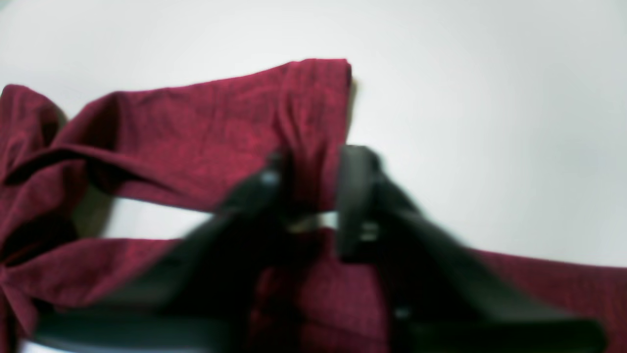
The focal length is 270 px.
Q1. the depth at the spot at pixel (487,213)?
A1. 113 millimeters

Q2. Give me the range from the camera to the spot at pixel (568,89).
A2. 123 millimeters

Q3. Give me the direct distance from the spot at pixel (622,37) to the spot at pixel (472,227).
A3. 124 millimeters

Q4. Is the spot at pixel (478,205) in excess of 210 millimeters from the lens?
A4. No

Q5. Judging from the image, how far is the spot at pixel (487,213) from the spot at pixel (507,221)?
A5. 8 millimeters

